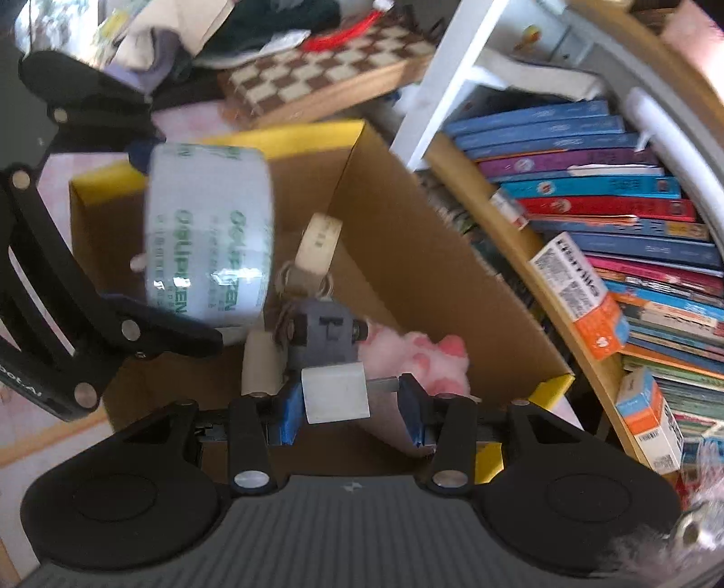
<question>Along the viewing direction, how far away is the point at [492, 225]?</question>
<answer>36 cm from the camera.</answer>
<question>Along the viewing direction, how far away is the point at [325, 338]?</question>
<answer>17 cm from the camera.</answer>
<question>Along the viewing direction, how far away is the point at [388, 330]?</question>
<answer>22 cm from the camera.</answer>
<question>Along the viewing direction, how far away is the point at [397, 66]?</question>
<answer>35 cm from the camera.</answer>
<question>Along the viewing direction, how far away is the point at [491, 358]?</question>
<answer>21 cm from the camera.</answer>
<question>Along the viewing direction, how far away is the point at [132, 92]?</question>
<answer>12 cm from the camera.</answer>
